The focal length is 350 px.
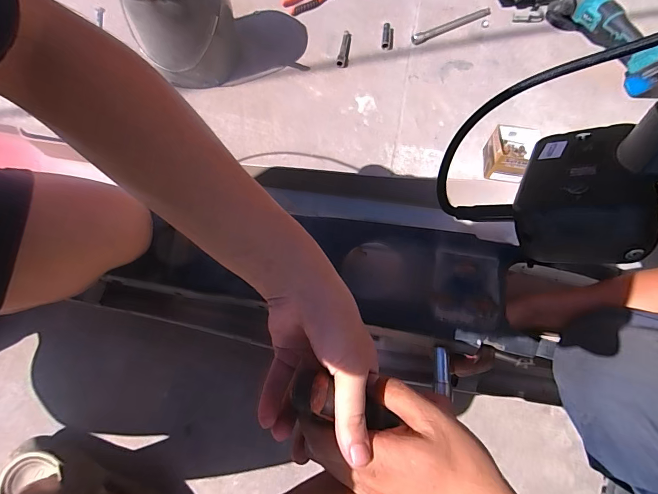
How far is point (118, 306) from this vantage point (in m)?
0.573

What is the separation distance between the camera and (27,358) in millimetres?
618

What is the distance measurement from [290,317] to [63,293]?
0.348 meters

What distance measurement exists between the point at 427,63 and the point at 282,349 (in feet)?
2.841

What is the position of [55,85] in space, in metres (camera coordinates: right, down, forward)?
(-0.168, -0.099, 0.212)

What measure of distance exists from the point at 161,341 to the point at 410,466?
1.758 ft

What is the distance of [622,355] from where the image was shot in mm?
327

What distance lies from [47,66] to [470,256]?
1.462ft

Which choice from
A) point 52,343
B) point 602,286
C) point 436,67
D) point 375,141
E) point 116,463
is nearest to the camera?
point 602,286

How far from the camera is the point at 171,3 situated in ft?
2.207

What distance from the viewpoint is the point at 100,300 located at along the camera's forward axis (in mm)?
573

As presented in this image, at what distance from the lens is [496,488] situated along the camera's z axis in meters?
0.227

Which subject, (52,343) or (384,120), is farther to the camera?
(384,120)

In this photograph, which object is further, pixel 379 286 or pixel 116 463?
pixel 116 463

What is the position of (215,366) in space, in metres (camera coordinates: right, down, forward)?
(-0.198, 0.207, 0.619)

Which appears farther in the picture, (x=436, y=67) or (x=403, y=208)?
(x=436, y=67)

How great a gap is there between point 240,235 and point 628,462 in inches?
15.52

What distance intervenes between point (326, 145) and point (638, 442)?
0.686 meters

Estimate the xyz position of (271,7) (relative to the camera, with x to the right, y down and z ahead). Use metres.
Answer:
(-0.161, -0.670, 0.968)

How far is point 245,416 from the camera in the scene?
1.916 ft

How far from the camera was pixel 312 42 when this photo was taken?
915 millimetres

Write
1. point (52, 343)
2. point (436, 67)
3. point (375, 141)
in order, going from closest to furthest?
point (52, 343) < point (375, 141) < point (436, 67)

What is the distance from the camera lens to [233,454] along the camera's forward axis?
56.0cm
